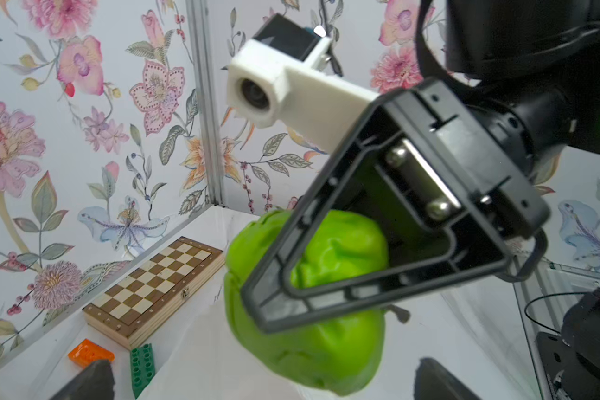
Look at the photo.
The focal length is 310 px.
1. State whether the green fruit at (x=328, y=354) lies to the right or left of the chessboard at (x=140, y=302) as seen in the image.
right
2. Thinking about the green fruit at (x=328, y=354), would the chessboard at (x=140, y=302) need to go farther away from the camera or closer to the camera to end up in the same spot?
closer
